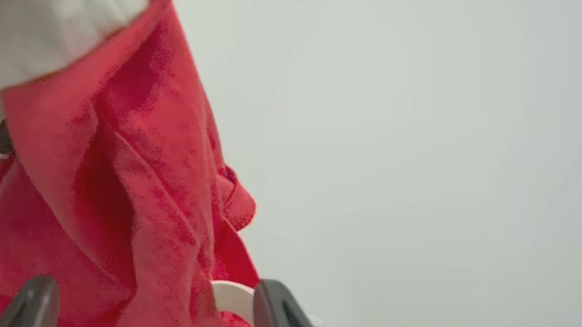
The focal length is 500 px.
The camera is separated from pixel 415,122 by 61.1 cm.
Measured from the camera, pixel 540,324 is 61.3 cm away.
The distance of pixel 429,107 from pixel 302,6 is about 18.0 cm.
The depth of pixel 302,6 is 62.3 cm.
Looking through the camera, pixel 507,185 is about 59.6 cm away.
